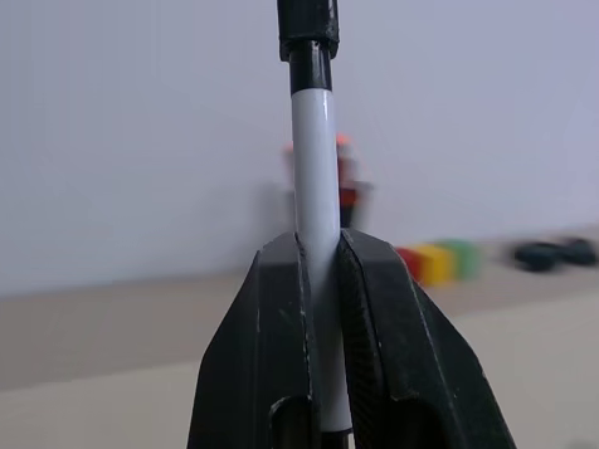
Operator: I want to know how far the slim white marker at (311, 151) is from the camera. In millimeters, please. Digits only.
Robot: 97
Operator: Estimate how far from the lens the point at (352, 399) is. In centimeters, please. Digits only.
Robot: 7.4
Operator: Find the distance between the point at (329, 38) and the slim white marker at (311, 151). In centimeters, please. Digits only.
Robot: 2.5
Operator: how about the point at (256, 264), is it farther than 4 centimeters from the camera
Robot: yep
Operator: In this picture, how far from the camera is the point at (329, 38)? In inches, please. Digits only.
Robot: 4.0
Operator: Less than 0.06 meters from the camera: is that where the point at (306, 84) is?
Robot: nope
